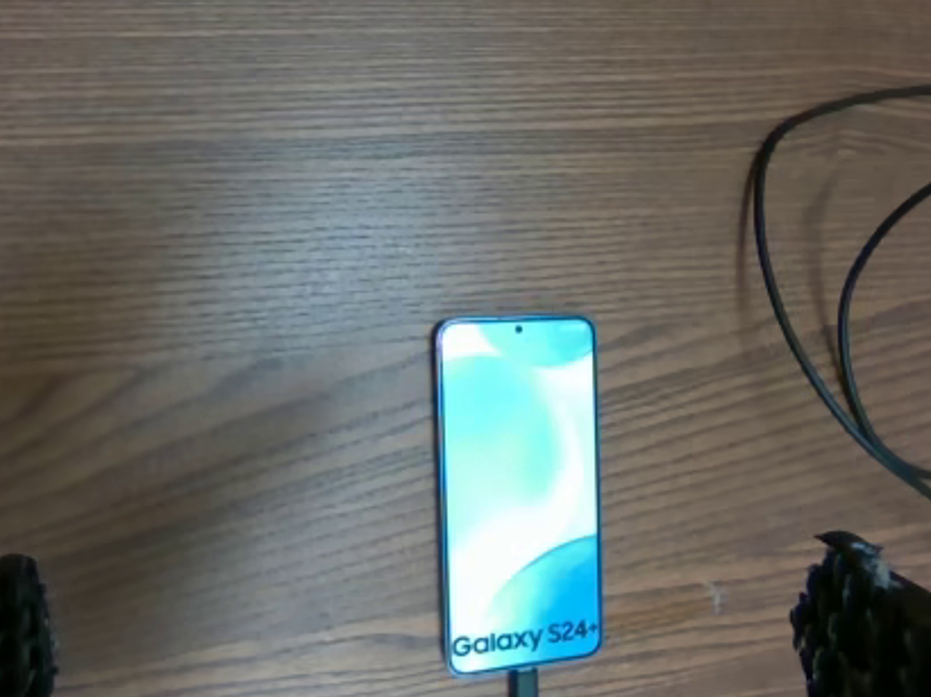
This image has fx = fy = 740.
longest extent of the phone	15.6cm
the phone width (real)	7.4cm
